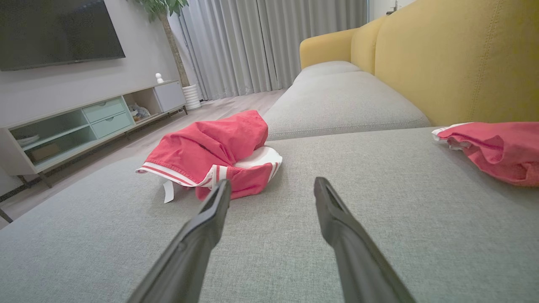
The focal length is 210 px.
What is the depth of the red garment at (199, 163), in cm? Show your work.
True size ≈ 18.5 cm
Opposite edges: (155, 173), (271, 148)
Size in the image = sqrt((271 - 155)^2 + (173 - 148)^2) = 119 px
Distance = focal length * true size / size in the image = 210 * 18.5 / 119 = 32.6 cm
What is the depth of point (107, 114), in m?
1.985
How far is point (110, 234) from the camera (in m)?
0.283
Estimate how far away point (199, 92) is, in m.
4.104
